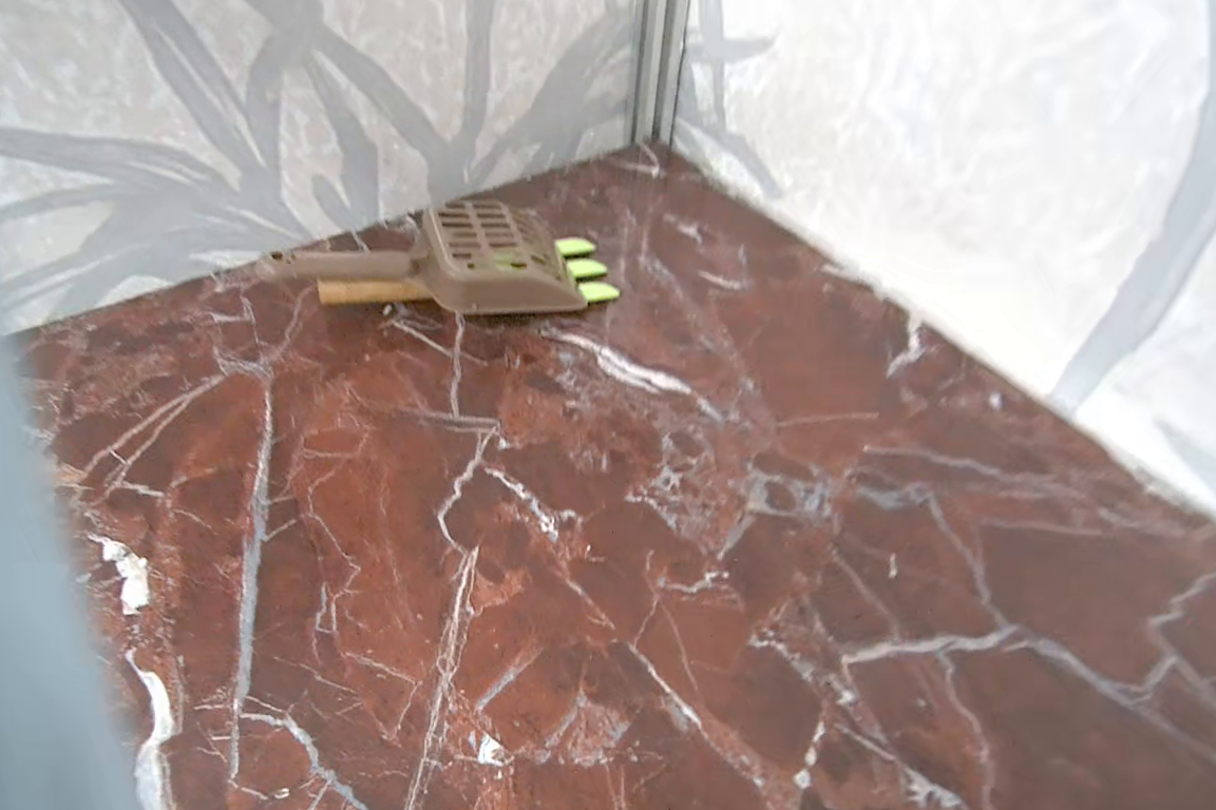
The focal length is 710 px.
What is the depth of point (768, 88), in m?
0.539
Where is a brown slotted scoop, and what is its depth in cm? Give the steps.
Pixel: (487, 262)
Edges: (266, 256), (587, 256)
Apparent span = 587 - 266 = 321 px
Actual span ≈ 21.2 cm
Distance = focal length · actual span / apparent span = 710 · 21.2 / 321 = 46.9 cm
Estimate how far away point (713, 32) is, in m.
0.563
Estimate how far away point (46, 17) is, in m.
0.405
